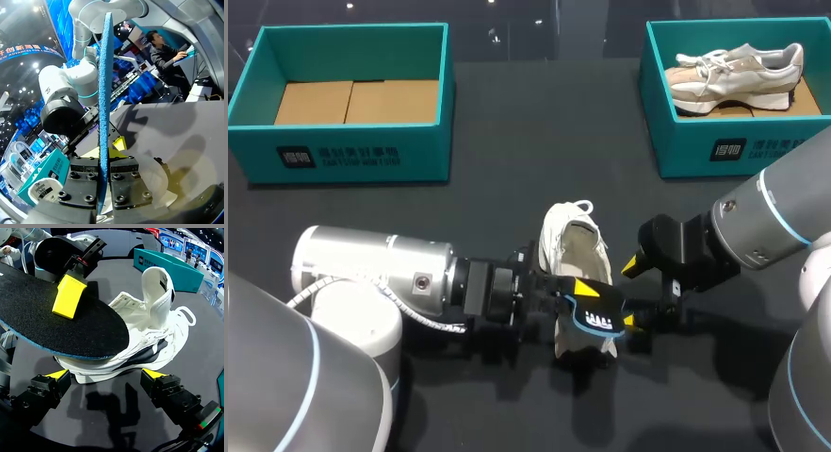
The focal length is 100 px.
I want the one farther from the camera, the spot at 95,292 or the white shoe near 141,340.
spot at 95,292
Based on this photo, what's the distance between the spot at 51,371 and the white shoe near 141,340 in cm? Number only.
20.1
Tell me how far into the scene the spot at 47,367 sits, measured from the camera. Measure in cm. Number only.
19.2
